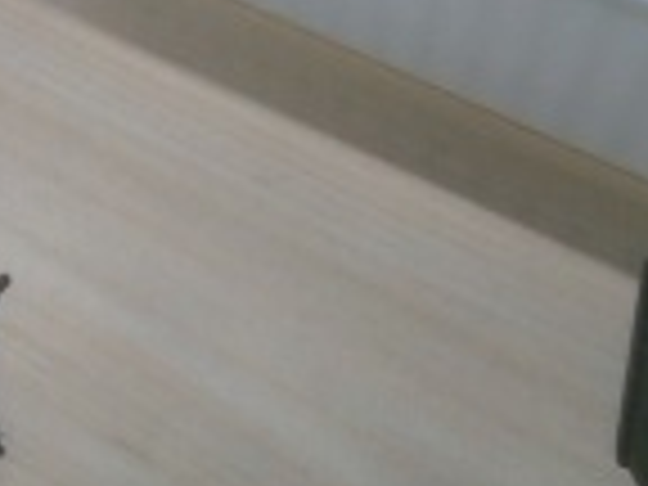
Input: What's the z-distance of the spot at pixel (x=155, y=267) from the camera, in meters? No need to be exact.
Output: 0.15 meters
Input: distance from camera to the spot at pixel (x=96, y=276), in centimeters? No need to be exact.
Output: 15 centimeters
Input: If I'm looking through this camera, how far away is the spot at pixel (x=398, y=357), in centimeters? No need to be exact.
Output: 15 centimeters
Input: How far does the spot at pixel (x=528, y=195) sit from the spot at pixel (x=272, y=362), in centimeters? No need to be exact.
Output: 5 centimeters
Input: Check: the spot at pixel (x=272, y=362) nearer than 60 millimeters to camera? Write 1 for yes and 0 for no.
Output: 0
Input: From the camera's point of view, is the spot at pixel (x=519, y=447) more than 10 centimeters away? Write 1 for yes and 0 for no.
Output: 1
